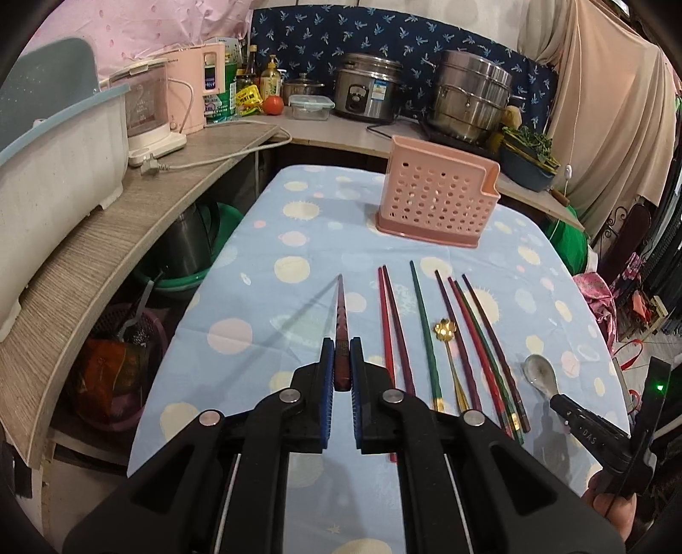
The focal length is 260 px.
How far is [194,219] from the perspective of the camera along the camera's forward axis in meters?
0.521

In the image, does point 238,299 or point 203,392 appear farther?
point 238,299

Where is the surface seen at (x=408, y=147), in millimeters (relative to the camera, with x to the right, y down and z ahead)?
(89, -174, 316)

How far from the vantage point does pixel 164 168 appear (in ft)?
1.123

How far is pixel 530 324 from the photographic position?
0.310 meters

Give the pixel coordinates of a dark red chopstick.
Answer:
(341, 315)

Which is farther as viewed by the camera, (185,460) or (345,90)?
(345,90)

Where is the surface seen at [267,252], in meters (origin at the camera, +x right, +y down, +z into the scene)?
(-0.102, -0.033, 0.349)

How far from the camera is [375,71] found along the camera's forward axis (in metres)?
0.694

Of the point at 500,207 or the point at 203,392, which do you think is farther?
the point at 500,207

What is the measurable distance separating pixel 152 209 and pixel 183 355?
20.4 cm

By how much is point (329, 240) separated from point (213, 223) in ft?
1.399

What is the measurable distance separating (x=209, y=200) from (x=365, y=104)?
1.994ft

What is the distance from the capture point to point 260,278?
315mm

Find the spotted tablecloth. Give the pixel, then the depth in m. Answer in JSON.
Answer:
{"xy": [299, 239], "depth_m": 0.376}

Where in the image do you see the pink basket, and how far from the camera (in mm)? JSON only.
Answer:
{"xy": [435, 200], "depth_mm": 367}

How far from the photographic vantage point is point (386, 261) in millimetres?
366

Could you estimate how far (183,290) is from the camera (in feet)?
1.609

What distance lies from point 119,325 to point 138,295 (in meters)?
0.091

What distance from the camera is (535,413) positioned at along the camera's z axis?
0.707 feet
